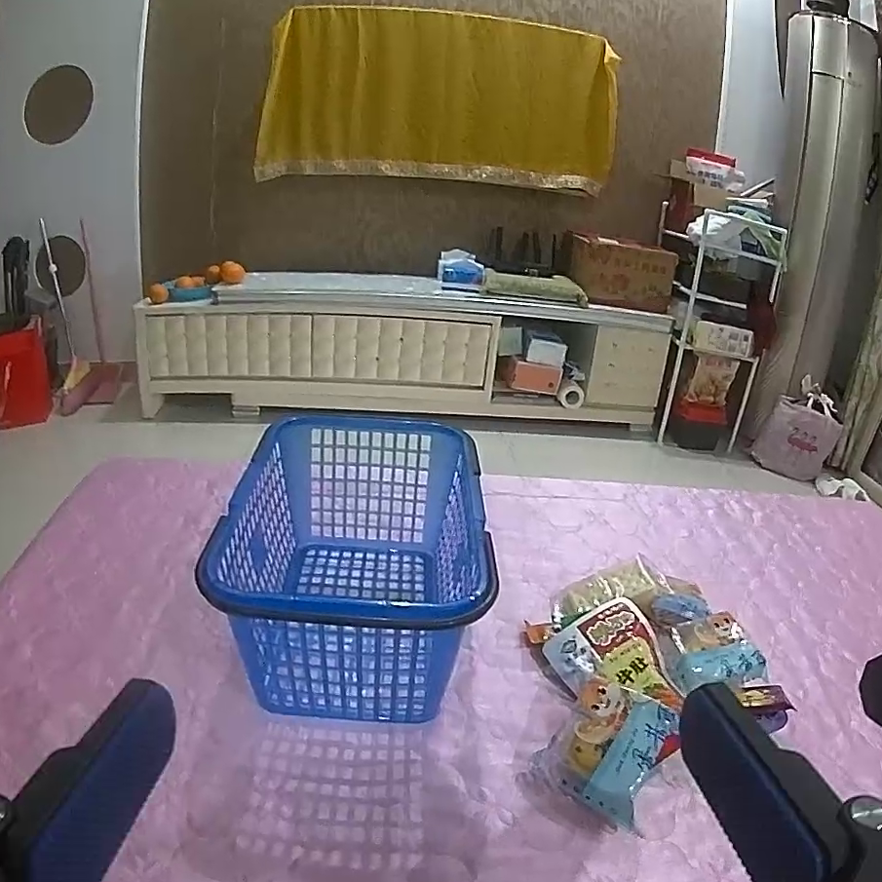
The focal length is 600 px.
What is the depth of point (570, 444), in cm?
178.4
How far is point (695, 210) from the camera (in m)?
1.581
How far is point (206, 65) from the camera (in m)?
1.448
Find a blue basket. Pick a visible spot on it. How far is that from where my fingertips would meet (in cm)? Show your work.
Where the fingertips would meet: pixel (420, 664), depth ≈ 13.1 cm
Blue basket: pixel (345, 563), depth ≈ 55.2 cm
Ahead = object depth - fingertip depth = 55.2 - 13.1 = 42.1 cm
Right of the fingertips ≈ -7.1 cm
Down from the fingertips ≈ 1.7 cm
Total distance = √(ahead² + right² + down²) = √(42.1² + (-7.1)² + 1.7²) = 42.7 cm
